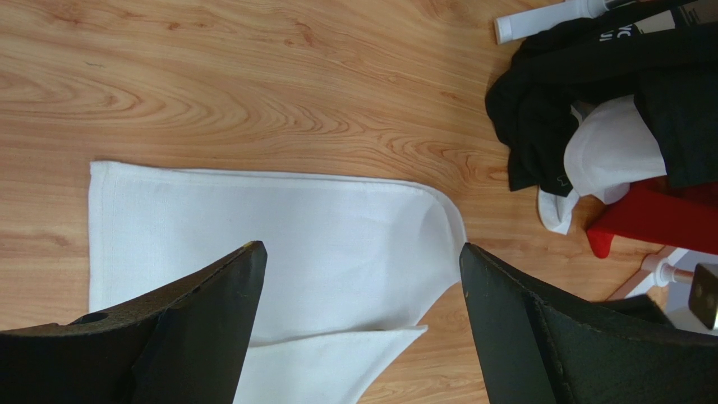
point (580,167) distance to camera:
0.411 m.
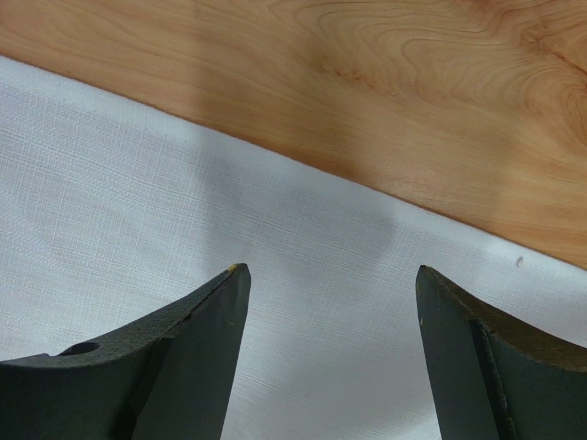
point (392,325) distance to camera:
0.183 m.
